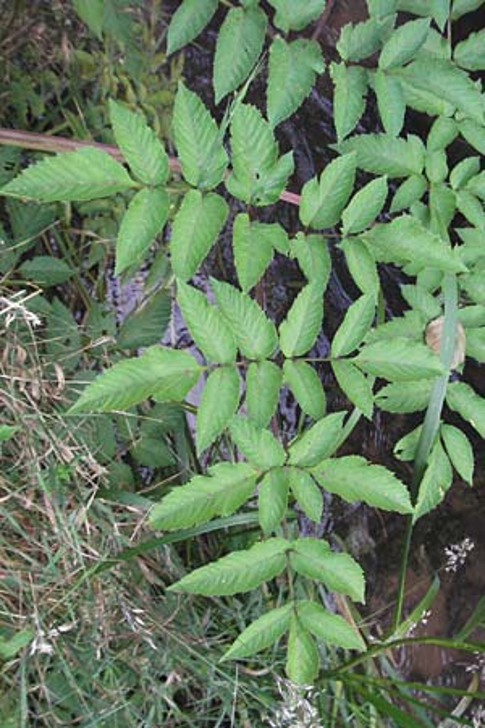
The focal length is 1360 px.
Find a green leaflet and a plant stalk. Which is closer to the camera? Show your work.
Green leaflet: at (139, 380), depth ≈ 84.3 cm
Plant stalk: at (429, 426), depth ≈ 98.0 cm
Compare the depths: 84.3 < 98.0
Closer to the camera: green leaflet
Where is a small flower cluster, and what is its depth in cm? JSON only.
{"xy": [47, 639], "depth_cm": 99.4}
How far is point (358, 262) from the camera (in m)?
0.907
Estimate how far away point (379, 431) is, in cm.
129.5
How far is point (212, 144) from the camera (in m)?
0.850
